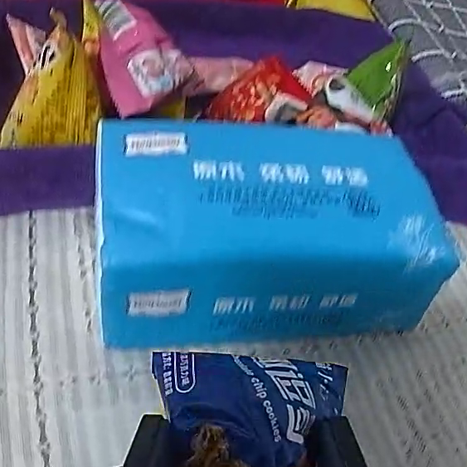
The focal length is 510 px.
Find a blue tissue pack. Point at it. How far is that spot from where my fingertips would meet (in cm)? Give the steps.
Where the fingertips would meet: pixel (242, 434), depth ≈ 13.1 cm
Blue tissue pack: pixel (231, 231), depth ≈ 18.7 cm
Forward = object depth − fingertip depth = 18.7 − 13.1 = 5.6 cm
Right of the fingertips ≈ -0.4 cm
Down from the fingertips ≈ -6.1 cm
Distance = √(forward² + right² + down²) = √(5.6² + (-0.4)² + (-6.1)²) = 8.3 cm
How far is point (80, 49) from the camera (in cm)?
21.9
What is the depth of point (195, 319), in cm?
20.7
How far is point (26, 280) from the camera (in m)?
0.226
